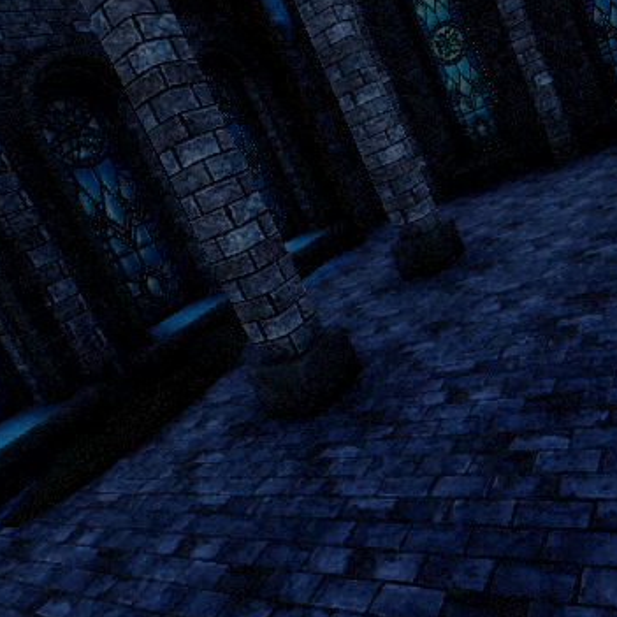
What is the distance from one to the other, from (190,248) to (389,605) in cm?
708

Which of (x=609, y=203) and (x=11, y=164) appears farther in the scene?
(x=11, y=164)

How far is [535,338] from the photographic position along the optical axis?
14.4 ft

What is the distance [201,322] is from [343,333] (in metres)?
3.66

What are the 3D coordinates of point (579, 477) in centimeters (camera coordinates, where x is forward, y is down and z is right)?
(287, 84, 138)

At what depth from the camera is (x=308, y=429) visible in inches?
190

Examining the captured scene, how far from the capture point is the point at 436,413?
13.4 feet

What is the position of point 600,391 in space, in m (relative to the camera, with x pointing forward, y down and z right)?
(3.40, 0.49, 1.80)

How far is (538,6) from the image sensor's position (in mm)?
9330

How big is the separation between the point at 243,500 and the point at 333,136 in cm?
968

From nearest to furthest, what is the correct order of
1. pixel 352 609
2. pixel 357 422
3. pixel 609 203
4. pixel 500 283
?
1. pixel 352 609
2. pixel 357 422
3. pixel 500 283
4. pixel 609 203

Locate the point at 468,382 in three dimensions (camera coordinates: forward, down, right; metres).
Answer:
(4.27, 0.54, 1.23)

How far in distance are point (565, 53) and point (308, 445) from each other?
8.88 metres

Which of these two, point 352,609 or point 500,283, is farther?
point 500,283

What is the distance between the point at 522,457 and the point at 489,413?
0.57 m

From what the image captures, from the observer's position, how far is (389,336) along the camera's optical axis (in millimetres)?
5926

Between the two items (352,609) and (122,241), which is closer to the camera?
(352,609)

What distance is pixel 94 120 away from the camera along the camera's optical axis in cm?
855

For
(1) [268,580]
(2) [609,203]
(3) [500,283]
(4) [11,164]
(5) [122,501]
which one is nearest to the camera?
(1) [268,580]

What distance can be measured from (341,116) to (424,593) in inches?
441

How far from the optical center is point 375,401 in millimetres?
4722

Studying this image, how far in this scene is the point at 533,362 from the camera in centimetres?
407

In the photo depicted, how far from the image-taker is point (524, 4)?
935 cm
